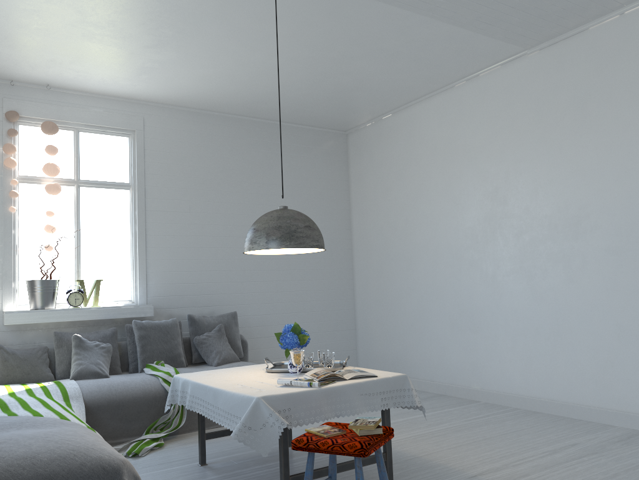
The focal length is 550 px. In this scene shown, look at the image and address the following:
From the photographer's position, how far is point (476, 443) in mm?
4539

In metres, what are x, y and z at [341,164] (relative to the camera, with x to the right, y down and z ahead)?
(0.33, -1.28, 8.29)

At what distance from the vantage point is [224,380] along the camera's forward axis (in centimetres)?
378

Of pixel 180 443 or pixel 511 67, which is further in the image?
pixel 511 67

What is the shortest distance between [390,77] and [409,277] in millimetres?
2515

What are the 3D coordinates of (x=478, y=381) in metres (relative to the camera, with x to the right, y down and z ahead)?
(1.79, 1.48, 6.23)

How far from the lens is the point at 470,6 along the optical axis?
187 inches

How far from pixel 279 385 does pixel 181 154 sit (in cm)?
428

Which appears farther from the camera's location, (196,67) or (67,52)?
(196,67)

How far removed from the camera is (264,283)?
24.4ft

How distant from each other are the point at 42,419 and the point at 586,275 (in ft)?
15.2

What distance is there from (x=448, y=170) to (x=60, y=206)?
4486mm

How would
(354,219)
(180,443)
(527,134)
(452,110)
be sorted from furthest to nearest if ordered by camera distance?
(354,219), (452,110), (527,134), (180,443)

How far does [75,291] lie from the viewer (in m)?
5.92

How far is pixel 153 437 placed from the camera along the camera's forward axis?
4829mm

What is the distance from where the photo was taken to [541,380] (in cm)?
556

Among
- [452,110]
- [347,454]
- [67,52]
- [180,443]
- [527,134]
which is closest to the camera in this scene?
[347,454]

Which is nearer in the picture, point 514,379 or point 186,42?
point 186,42

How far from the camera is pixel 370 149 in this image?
7.88 m

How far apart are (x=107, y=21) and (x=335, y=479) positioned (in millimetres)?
4120

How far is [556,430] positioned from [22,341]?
5321 mm

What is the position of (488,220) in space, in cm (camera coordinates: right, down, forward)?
(187, -33, 613)

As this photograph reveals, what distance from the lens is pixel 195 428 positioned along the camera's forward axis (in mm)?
5313
